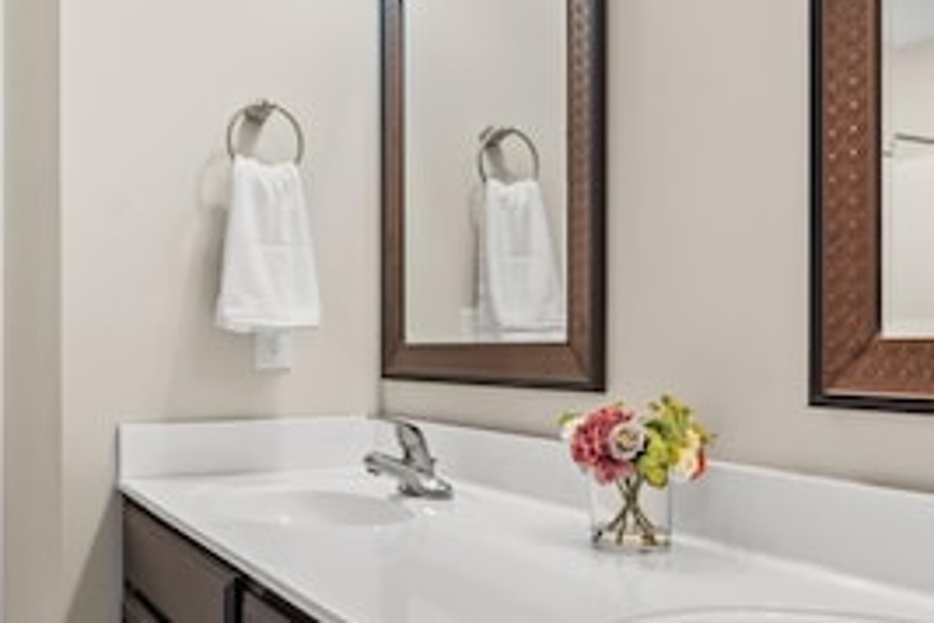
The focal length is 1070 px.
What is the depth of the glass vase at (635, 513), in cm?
132.8
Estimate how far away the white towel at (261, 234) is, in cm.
201.6
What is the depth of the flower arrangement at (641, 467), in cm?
129.3
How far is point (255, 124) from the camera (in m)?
2.082
